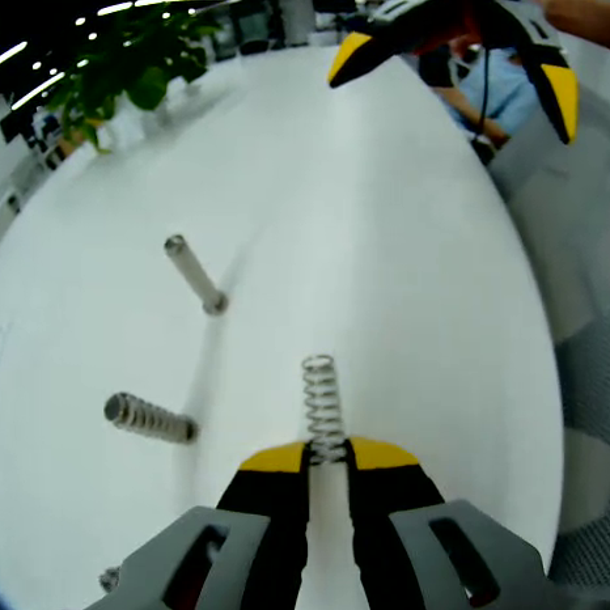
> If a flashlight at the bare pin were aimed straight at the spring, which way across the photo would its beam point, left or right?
right
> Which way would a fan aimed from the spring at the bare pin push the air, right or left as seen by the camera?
left
